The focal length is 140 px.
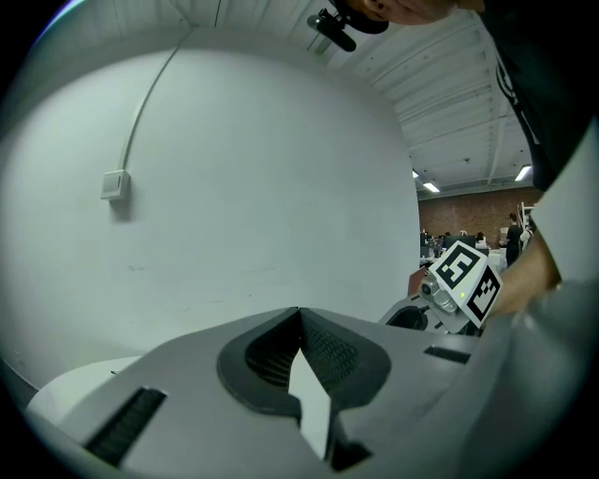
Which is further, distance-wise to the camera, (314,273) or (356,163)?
(356,163)

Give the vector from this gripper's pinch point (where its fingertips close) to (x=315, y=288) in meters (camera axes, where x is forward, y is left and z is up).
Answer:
(0.486, -0.061, -0.161)

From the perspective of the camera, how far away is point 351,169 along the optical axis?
696mm

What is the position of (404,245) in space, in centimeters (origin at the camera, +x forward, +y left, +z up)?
(100.8, -86.0, -4.8)

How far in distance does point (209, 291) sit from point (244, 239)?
0.691ft

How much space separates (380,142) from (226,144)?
1.05 m

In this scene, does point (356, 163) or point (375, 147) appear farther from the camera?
point (375, 147)

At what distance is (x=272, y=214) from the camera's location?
0.50m

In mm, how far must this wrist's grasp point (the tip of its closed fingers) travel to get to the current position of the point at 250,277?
409

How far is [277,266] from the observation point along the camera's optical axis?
515mm

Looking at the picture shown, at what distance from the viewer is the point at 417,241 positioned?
116.9 cm

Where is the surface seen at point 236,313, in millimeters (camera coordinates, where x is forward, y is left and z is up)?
(441, 225, -262)

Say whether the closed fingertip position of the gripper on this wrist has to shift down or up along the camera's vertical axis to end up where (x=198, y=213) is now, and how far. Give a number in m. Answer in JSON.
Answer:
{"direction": "up", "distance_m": 0.136}

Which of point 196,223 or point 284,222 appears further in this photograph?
point 284,222

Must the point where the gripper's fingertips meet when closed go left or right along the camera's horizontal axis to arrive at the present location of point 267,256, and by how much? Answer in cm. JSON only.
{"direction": "left", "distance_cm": 12.6}

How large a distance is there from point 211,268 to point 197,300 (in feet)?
0.40

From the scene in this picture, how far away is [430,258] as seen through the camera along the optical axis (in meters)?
2.40

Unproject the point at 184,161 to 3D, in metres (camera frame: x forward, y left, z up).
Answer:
(0.355, 0.380, 0.260)

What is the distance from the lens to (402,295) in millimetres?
1034

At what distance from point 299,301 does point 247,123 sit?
75.5 centimetres

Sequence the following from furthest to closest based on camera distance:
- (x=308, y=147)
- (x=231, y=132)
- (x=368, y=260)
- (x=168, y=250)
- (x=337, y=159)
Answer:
(x=368, y=260), (x=337, y=159), (x=308, y=147), (x=231, y=132), (x=168, y=250)

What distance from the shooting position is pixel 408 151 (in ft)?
6.68

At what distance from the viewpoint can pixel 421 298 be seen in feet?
0.54

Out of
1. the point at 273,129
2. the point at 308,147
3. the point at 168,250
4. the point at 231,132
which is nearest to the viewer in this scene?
the point at 168,250

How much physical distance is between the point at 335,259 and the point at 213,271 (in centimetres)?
50.3

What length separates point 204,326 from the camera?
0.39 meters

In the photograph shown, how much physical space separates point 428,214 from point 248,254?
6.08m
